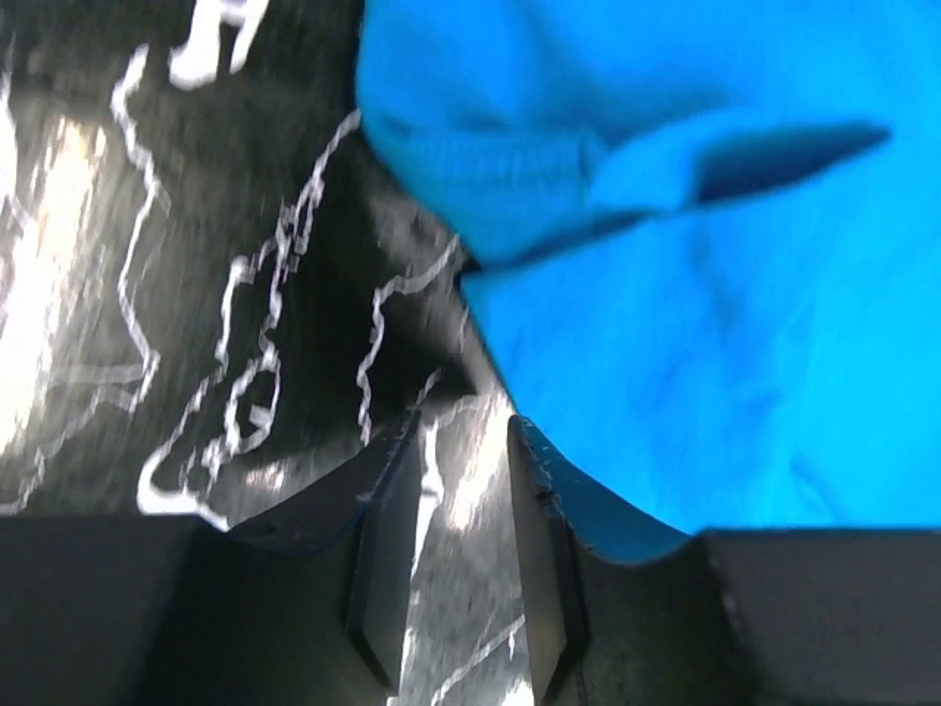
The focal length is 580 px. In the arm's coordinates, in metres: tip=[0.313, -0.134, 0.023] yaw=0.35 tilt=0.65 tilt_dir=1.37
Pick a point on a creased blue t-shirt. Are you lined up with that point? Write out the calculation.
Creased blue t-shirt: pixel (687, 190)
Going straight down, the gripper lands at: (449, 414)
Error right in the picture ~ 0.048 m
Error up in the picture ~ 0.061 m
Picture right, in the arm's axes = (cos(yaw), sin(yaw)) = (cos(0.35), sin(0.35)) = (0.939, 0.343)
Picture up, in the arm's axes = (-sin(yaw), cos(yaw)) = (-0.343, 0.939)
Move = error right * picture right + error up * picture up = 0.048 * (0.939, 0.343) + 0.061 * (-0.343, 0.939) = (0.024, 0.074) m
Goal = tip + move = (0.313, -0.134) + (0.024, 0.074) = (0.337, -0.060) m
Distance to move = sqrt(0.024**2 + 0.074**2) = 0.078 m
Lined up (within 0.02 m)? 0.078 >= 0.02, so no
